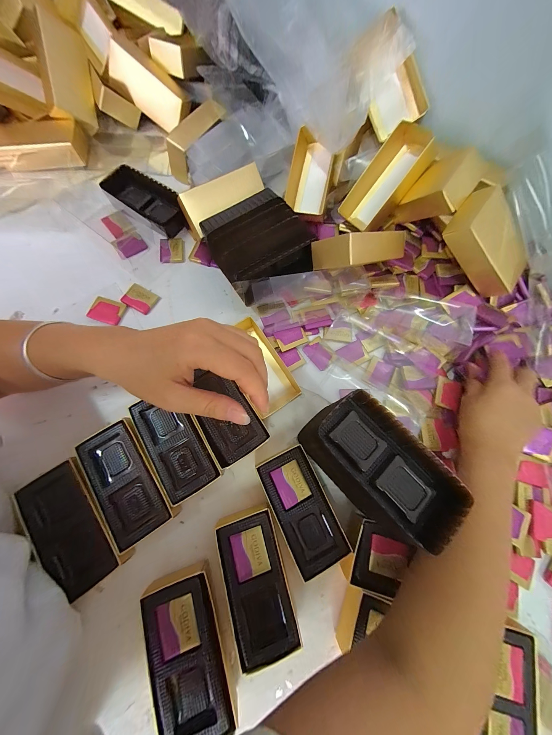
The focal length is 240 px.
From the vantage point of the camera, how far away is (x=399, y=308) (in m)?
0.339

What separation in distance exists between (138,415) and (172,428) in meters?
0.038

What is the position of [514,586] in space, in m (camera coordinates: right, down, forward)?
(0.260, 0.239, 0.264)

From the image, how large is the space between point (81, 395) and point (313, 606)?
0.348 meters

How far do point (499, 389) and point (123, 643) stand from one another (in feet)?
1.481

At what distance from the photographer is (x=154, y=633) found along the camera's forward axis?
8.18 inches

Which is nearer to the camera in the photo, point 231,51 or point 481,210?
point 481,210

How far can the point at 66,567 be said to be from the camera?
0.220 meters

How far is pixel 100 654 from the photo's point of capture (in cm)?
22.1

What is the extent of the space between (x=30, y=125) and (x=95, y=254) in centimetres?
24.4

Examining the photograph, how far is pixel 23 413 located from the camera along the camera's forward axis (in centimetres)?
28.3

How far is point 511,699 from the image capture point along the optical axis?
0.702ft

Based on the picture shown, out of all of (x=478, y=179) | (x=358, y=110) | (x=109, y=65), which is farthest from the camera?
(x=109, y=65)

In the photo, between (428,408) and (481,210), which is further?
(428,408)

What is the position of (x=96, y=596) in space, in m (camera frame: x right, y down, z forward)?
(-0.174, 0.222, 0.234)

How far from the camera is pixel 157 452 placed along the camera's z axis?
0.832 feet

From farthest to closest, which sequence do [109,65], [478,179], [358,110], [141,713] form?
[109,65]
[358,110]
[478,179]
[141,713]

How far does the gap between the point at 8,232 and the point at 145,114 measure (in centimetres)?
28.8

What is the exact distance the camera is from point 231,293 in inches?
13.82

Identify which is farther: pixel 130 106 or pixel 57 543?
pixel 130 106

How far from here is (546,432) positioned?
0.295 m

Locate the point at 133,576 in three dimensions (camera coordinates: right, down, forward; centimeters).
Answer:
(-14.3, 21.0, 24.4)

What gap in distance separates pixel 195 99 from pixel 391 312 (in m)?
0.464
